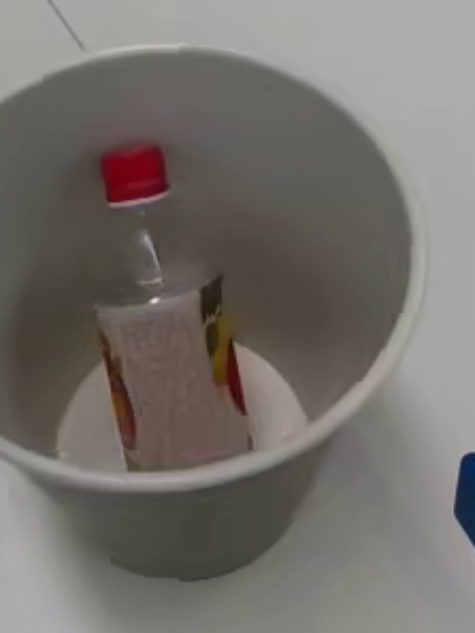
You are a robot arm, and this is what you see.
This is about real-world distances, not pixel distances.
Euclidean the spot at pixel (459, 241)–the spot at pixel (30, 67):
377 millimetres
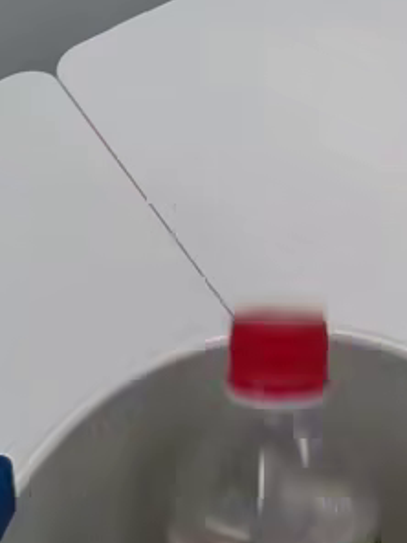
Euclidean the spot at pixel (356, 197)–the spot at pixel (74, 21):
963 millimetres
